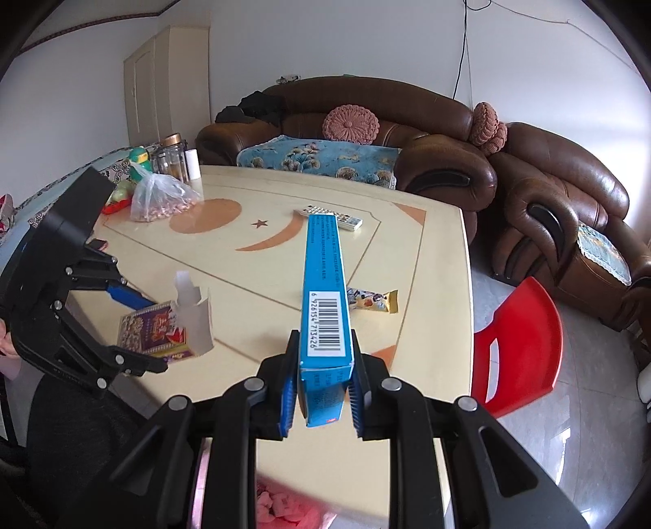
Camera-to-blue carton at [326, 309] range, in centimeters? 9.4
between point [296, 276] and point [232, 116] which is further from camera point [232, 116]
I'd like the distance from the camera to point [340, 442]. Give it in centimeters. 21.4
Please tell me the depth of point [409, 114] as seen from the camera. Give it in centimeters. 130.6
What is the Euclidean distance between point [248, 70] and the blue carton at [326, 309], in centimeters? 266.9
